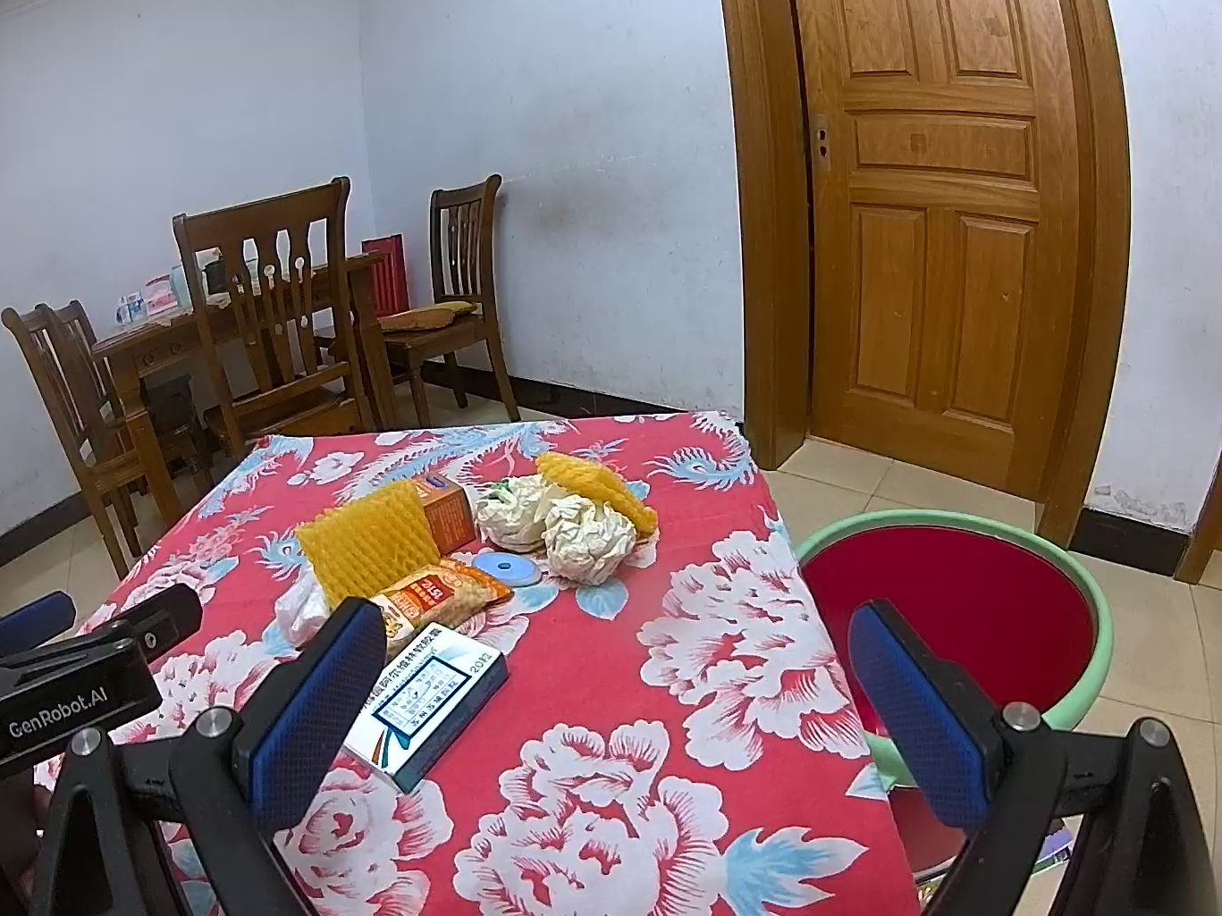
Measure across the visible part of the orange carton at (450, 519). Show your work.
True size ≈ 5.8 cm
Endpoints: (433, 472), (461, 546)
Size in the image = sqrt((461 - 433)^2 + (546 - 472)^2) = 79 px
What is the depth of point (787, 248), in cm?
140.8
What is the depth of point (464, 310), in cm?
192.2
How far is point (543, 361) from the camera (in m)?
2.045
